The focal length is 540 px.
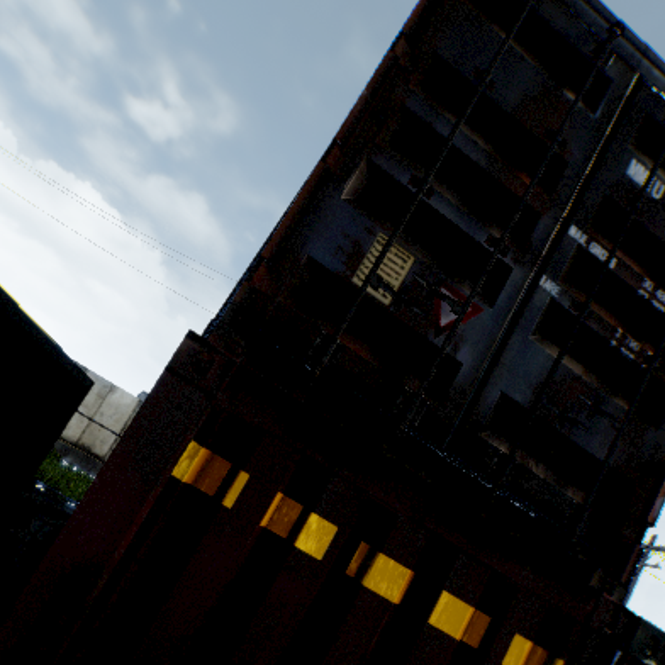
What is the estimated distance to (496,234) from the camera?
310 centimetres

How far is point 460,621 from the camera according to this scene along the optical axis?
240cm

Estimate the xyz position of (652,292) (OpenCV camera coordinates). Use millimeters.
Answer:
(1826, -196, 3407)

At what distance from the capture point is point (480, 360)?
9.64ft

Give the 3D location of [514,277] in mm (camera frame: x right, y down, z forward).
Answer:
(958, -268, 3095)

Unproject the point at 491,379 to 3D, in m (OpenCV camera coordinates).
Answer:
(0.82, 0.27, 2.94)

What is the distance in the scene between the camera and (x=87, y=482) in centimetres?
1662

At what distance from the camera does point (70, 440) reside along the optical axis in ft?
67.2

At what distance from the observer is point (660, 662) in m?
2.70

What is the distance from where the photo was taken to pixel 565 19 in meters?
3.49

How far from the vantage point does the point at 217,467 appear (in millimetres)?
2172

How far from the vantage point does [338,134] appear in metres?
2.80
